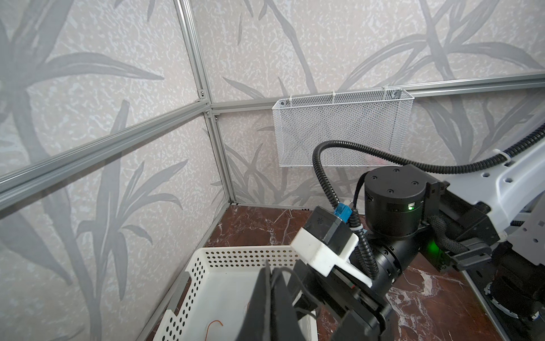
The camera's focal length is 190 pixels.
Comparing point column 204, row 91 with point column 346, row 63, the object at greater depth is point column 204, row 91.
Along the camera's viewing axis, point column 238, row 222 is 28 inches out.
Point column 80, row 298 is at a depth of 14 inches.
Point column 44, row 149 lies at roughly 12 inches from the camera.
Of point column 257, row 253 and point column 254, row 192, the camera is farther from point column 254, row 192.
